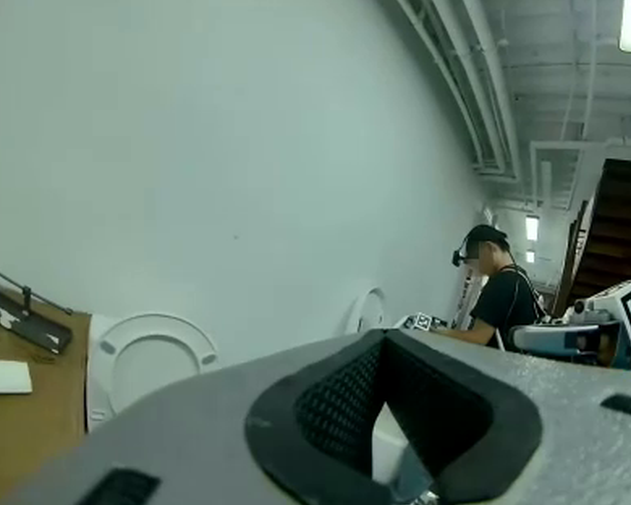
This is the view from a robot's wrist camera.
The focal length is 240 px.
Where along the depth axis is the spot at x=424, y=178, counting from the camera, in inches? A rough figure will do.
Close to 59 inches.
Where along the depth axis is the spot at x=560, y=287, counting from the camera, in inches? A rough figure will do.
Close to 81 inches.
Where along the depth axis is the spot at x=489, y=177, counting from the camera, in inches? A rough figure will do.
Close to 79 inches.
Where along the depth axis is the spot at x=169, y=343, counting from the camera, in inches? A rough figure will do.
Close to 26 inches.
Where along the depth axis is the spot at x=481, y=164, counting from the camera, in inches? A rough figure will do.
Close to 73 inches.
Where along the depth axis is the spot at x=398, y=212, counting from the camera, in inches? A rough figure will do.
Close to 56 inches.
